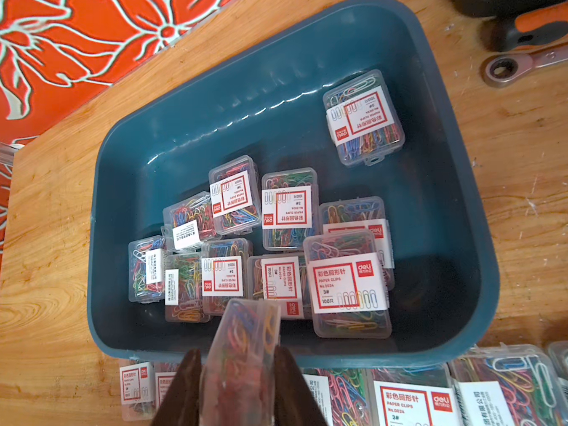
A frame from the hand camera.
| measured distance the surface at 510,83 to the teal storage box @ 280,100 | 19.2 centimetres |
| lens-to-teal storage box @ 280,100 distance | 31.3 centimetres |
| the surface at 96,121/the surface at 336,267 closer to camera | The surface at 336,267 |
